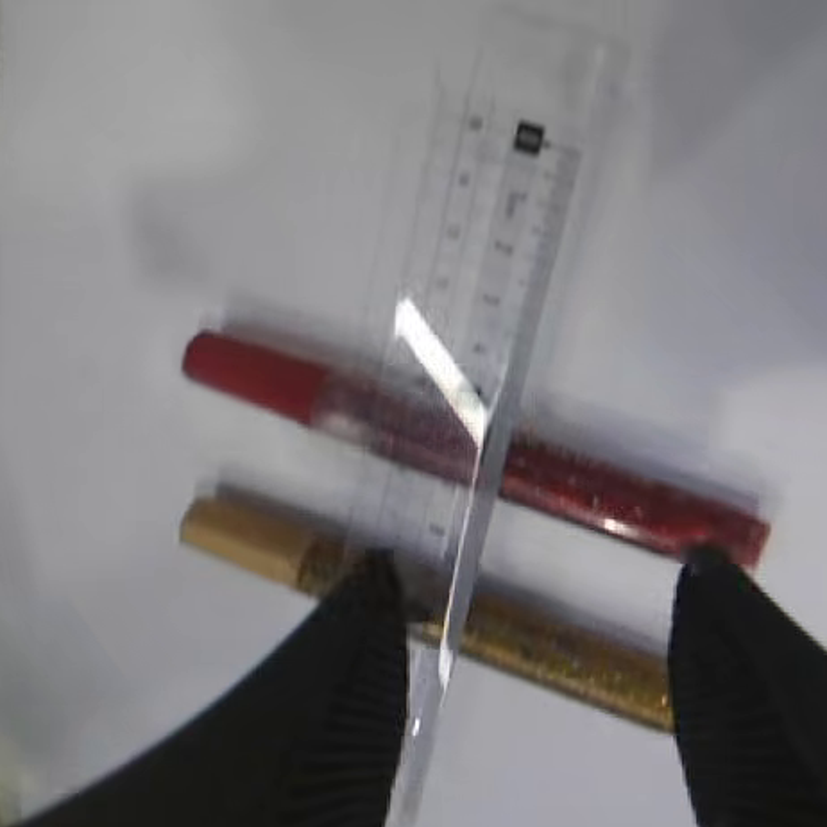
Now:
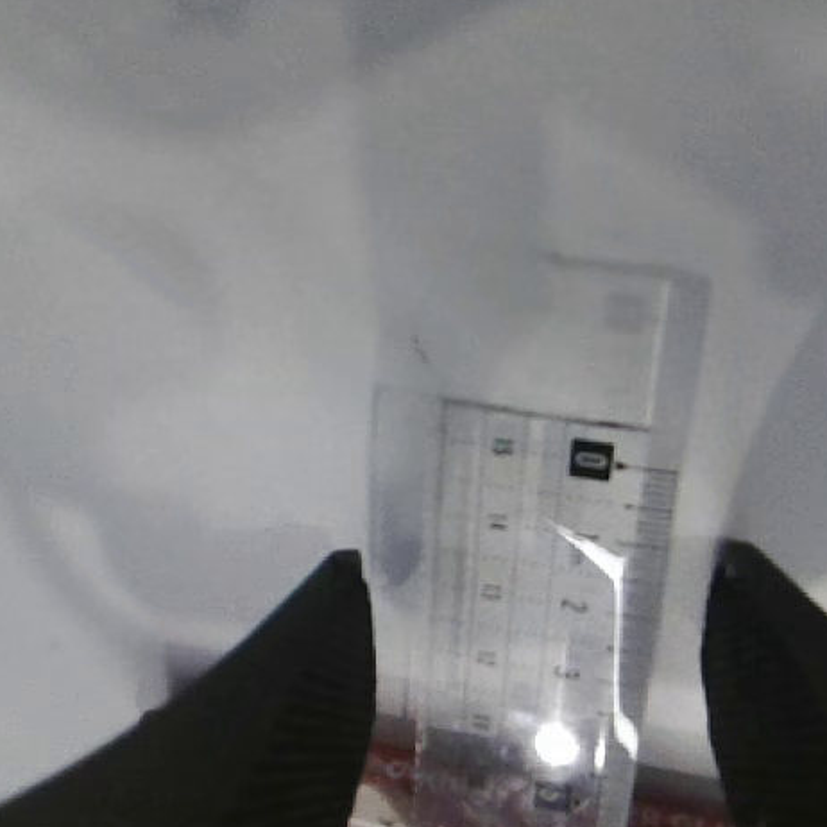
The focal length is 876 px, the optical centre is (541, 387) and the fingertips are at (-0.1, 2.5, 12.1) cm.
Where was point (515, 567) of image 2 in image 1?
[471, 211]
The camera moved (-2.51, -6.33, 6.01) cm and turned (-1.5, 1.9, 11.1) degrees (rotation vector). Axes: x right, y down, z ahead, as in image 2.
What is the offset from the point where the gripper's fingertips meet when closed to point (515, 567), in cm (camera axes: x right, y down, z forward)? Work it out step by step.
Same point in image 1: (471, 211)
Lens distortion: small
Corrected for the turn = (471, 211) rotated by (1.5, -1.9, -11.1) degrees = (406, 206)
Parallax in y = 206 − 567 = -361 px
Pixels from centre = 206 − 387 = -181 px
Depth = (focal length × move down − pixels from centre × move ahead) / parallax = (876 × (-6.33) − (-181) × 6.01) / (-361) = (-5545.08 − (-1087.81)) / (-361) = -4457.27 / (-361) = 12.3 cm
Right of the camera = (x − centre x) × depth / focal length = (515 − 541) × 12.3 / 876 = -0.4 cm
Down from the camera = (y − centre y) × depth / focal length = (567 − 387) × 12.3 / 876 = 2.5 cm
Offset = (right, down, depth) − fingertips = (-0.4, 2.5, 12.3) − (-0.1, 2.5, 12.1) = (-0.3, 0.0, 0.2) cm
Between the fingers? yes
